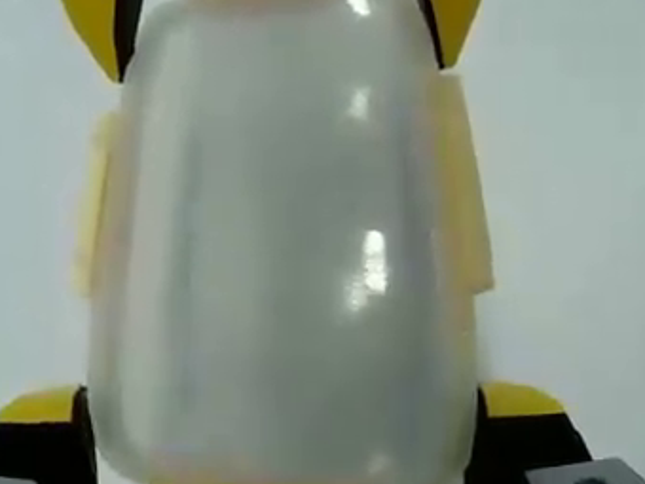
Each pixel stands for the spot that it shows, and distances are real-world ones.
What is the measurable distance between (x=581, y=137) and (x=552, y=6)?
9.6 centimetres

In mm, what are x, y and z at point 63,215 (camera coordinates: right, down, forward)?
(-147, -13, 196)

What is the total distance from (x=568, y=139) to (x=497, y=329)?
0.103 m

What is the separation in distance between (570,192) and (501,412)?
0.129 m

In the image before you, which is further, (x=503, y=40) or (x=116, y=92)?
(x=116, y=92)

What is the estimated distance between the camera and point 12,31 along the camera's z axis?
0.817 ft

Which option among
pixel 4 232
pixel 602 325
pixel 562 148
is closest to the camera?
pixel 602 325

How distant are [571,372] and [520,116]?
126mm

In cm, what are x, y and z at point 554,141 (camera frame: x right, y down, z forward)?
(12.0, -4.7, 17.6)

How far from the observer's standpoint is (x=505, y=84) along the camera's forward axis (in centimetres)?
18.6

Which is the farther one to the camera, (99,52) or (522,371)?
(522,371)

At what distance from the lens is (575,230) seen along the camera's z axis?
166 millimetres

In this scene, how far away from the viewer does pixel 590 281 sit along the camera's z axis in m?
0.160

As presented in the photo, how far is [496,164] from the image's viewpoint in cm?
17.7

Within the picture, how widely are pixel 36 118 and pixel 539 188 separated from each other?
0.309 meters

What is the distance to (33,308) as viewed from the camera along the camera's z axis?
18.6 cm

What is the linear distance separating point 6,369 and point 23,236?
0.085 meters

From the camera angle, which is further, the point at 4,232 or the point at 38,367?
the point at 4,232

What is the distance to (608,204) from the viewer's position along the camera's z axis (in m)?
0.166

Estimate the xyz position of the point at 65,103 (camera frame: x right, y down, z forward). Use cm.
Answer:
(-16.9, -9.0, 21.6)

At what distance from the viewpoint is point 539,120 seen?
7.06 inches

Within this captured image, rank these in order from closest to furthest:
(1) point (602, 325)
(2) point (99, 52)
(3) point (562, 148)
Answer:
(2) point (99, 52)
(1) point (602, 325)
(3) point (562, 148)

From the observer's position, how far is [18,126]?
0.218 m
